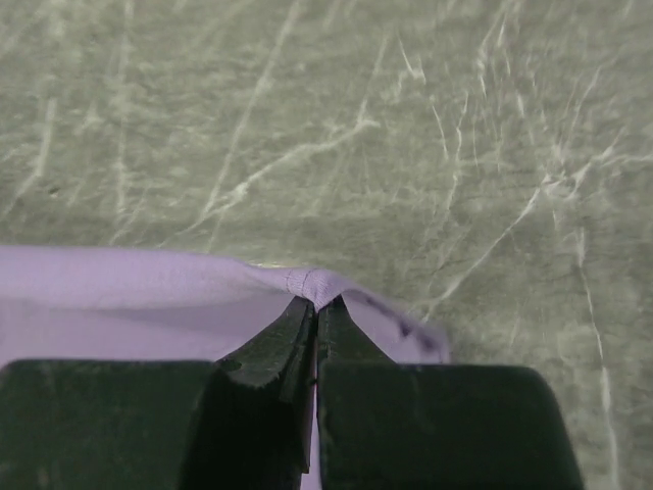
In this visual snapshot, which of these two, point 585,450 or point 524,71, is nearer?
point 585,450

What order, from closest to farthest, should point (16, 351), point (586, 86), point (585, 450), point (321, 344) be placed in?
point (321, 344) → point (585, 450) → point (586, 86) → point (16, 351)

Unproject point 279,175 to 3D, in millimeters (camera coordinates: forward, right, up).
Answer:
(396, -55, 67)

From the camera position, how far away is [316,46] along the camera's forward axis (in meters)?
0.416

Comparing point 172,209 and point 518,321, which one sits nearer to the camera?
point 518,321

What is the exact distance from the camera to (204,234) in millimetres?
401

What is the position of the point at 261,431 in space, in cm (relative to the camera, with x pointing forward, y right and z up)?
(5.5, -1.0, -2.6)

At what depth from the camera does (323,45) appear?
0.415m

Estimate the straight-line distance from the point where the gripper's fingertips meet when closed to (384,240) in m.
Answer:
0.218

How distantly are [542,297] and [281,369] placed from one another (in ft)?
1.003

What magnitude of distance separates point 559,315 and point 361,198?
0.191m

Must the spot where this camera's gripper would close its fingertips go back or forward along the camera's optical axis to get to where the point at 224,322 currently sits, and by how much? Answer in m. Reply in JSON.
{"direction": "forward", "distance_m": 0.176}

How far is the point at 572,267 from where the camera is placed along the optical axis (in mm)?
322

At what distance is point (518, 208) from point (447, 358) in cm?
14.0

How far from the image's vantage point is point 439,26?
39.0 cm

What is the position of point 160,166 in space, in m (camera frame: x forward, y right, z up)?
(0.429, -0.187, 0.082)

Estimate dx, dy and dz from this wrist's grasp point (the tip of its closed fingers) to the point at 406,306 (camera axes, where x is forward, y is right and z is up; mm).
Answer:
(195, 67, -36)

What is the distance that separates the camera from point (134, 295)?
0.346 m

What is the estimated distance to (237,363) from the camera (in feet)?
0.255

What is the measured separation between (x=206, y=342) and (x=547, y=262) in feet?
0.954

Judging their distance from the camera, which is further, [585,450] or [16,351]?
[16,351]

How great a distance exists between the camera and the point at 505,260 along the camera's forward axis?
13.16 inches

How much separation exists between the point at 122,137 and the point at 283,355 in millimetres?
454

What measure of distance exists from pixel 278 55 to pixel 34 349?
38.5 cm

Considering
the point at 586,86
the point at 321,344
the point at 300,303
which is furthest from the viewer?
the point at 586,86

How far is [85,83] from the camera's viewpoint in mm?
478

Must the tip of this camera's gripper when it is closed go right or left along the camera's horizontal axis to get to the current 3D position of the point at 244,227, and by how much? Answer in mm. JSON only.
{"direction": "left", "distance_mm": 83}
